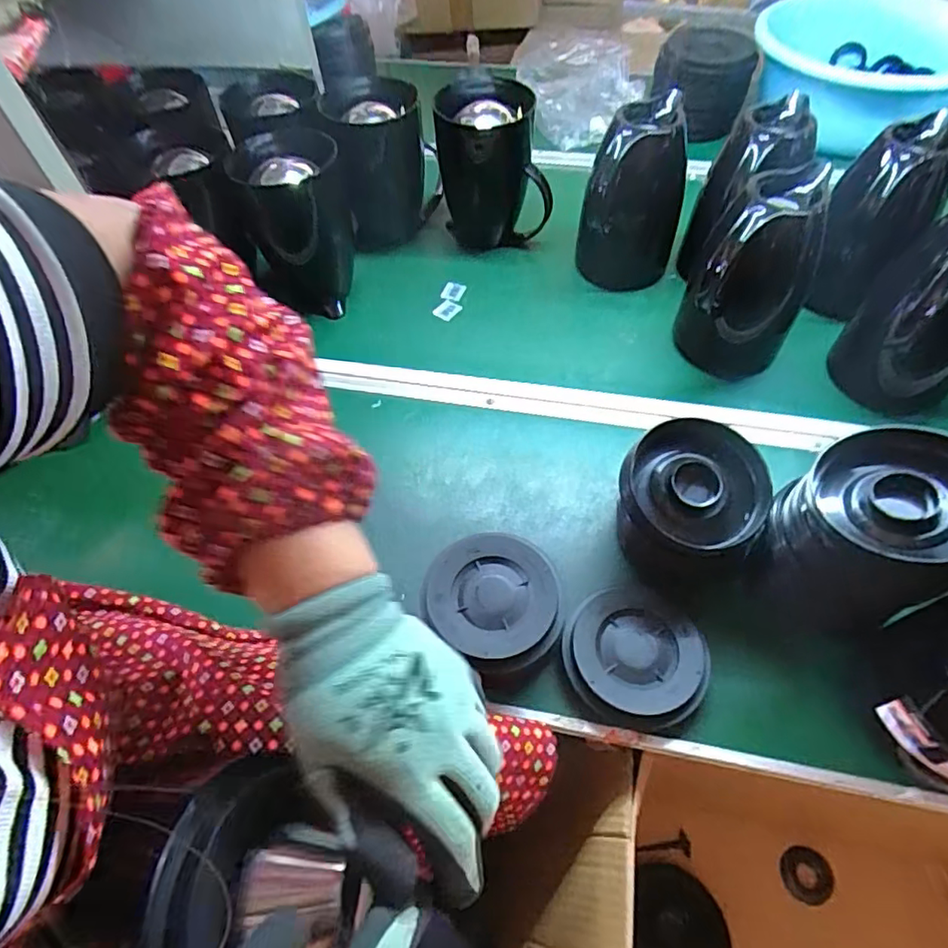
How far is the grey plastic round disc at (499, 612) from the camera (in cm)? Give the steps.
Edges: (490, 532), (490, 674)
True size ≈ 12.0 cm
Size in pixels = 674 - 532 = 142 px
Focal length ≈ 570 px
Depth = focal length · true size / size in pixels = 570 · 12.0 / 142 = 48.2 cm
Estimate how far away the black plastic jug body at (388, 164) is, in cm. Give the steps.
Edges: (360, 77), (405, 245)
True size ≈ 24.6 cm
Size in pixels = √((405 - 360)² + (245 - 77)²) = 174 px
Depth = focal length · true size / size in pixels = 570 · 24.6 / 174 = 80.6 cm
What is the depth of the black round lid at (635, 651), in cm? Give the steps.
Edges: (562, 659), (710, 659)
True size ≈ 12.8 cm
Size in pixels = 710 - 562 = 148 px
Depth = focal length · true size / size in pixels = 570 · 12.8 / 148 = 49.3 cm
